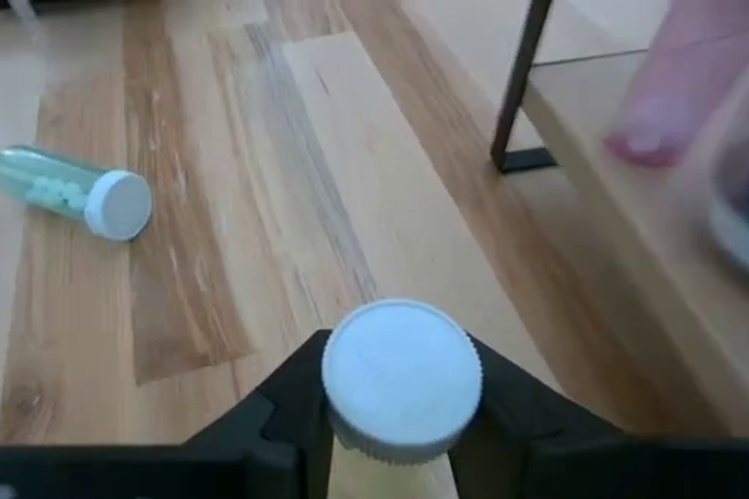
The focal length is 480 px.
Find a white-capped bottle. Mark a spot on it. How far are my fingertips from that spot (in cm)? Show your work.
Where the fingertips would meet: at (383, 351), depth: about 10.9 cm
White-capped bottle: at (401, 372), depth: about 7.6 cm
Forward = object depth - fingertip depth = 7.6 - 10.9 = -3.3 cm
Right of the fingertips: about 0.0 cm
Down from the fingertips: about -0.2 cm
Total distance = sqrt(forward^2 + right^2 + down^2) = sqrt((-3.3)^2 + 0.0^2 + (-0.2)^2) = 3.3 cm
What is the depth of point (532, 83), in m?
0.167
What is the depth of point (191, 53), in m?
0.272
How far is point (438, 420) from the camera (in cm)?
7.2
